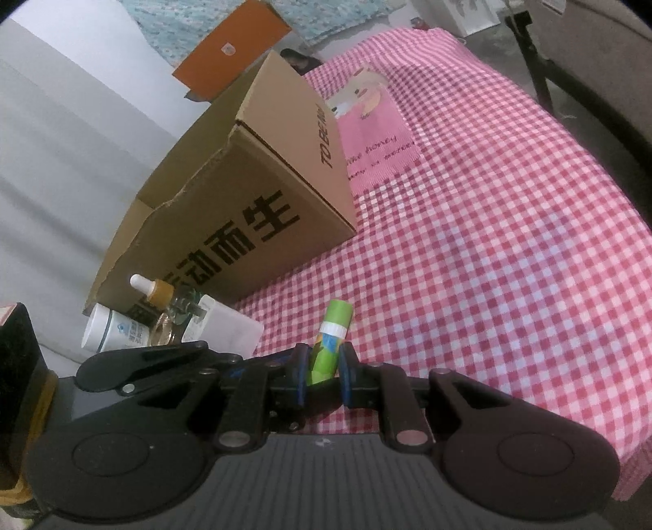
Find the real distance, not the image one, between the green glue stick @ x=331, y=338 and the pink card @ x=370, y=133.
=> 189 mm
Say the depth of the green glue stick @ x=331, y=338.
=> 152 mm
How far from the white jar @ x=111, y=330 is point x=358, y=421?
=> 235 mm
Who's farther from the camera here, the white jar @ x=111, y=330 or point x=152, y=250?
=> the white jar @ x=111, y=330
I'd like the distance from the camera to the pink card @ x=370, y=133.
=> 248 mm
